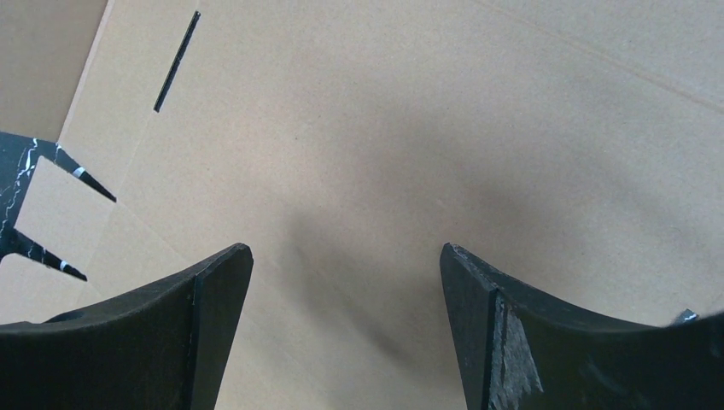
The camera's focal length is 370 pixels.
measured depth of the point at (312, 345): 18cm
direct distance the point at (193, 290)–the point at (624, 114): 15cm
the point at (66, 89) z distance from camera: 23cm
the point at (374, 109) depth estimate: 16cm
